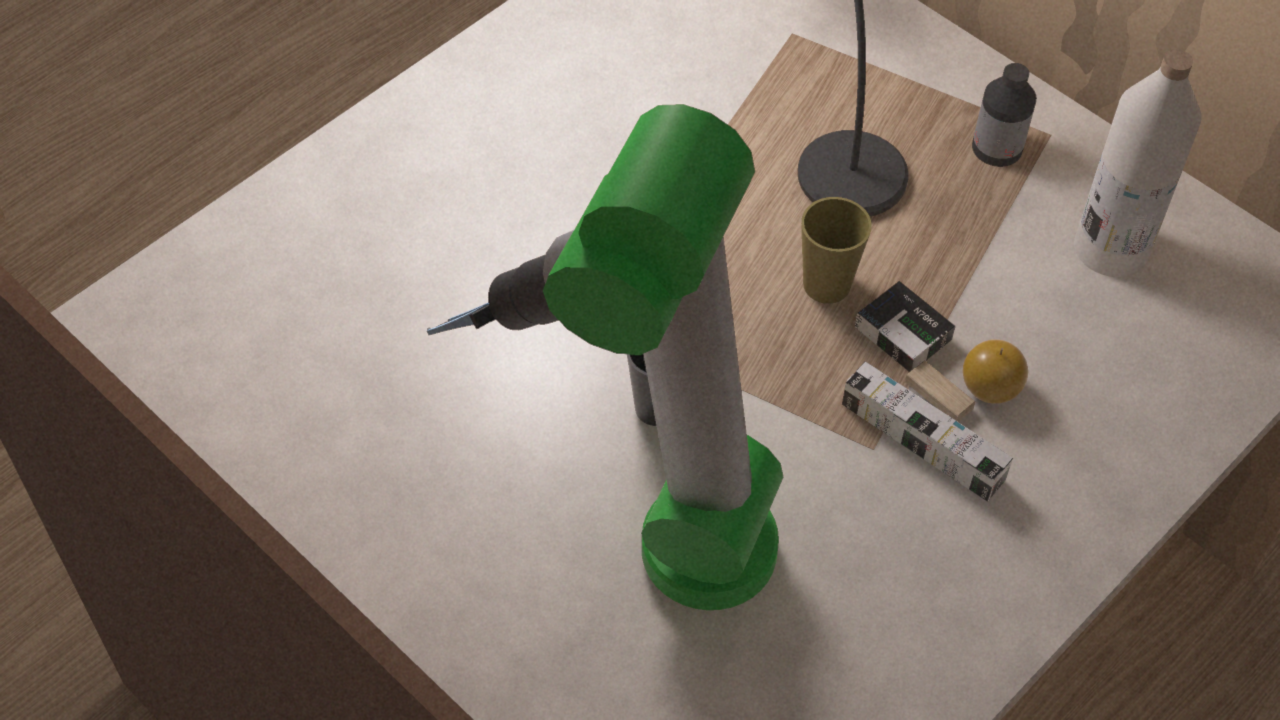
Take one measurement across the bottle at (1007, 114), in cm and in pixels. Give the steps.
Actual size ≈ 6.1 cm
Edges: (980, 107), (1030, 121)
Size in the image = sqrt((1030 - 980)^2 + (121 - 107)^2) = 52 px
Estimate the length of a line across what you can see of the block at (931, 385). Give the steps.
Actual size ≈ 7.6 cm
Edges: (913, 370), (966, 413)
Size in the image = sqrt((966 - 913)^2 + (413 - 370)^2) = 68 px
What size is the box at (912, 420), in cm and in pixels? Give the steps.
Actual size ≈ 19.8 cm
Edges: (849, 379), (1003, 481)
Size in the image = sqrt((1003 - 849)^2 + (481 - 379)^2) = 185 px
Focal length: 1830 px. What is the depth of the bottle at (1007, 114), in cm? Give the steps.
Depth = focal length * actual size / size in the image = 1830 * 6.1 / 52 = 214.7 cm
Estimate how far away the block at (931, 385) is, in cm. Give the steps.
Depth = focal length * actual size / size in the image = 1830 * 7.6 / 68 = 204.5 cm
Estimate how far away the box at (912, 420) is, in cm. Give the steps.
Depth = focal length * actual size / size in the image = 1830 * 19.8 / 185 = 195.9 cm
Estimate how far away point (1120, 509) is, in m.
1.948
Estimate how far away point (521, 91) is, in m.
2.287
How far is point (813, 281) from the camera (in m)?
2.072
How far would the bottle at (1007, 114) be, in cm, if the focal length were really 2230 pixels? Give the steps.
Depth = focal length * actual size / size in the image = 2230 * 6.1 / 52 = 261.6 cm
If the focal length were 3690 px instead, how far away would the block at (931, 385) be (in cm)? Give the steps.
Depth = focal length * actual size / size in the image = 3690 * 7.6 / 68 = 412.4 cm
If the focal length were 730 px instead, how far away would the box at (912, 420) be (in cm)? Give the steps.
Depth = focal length * actual size / size in the image = 730 * 19.8 / 185 = 78.1 cm
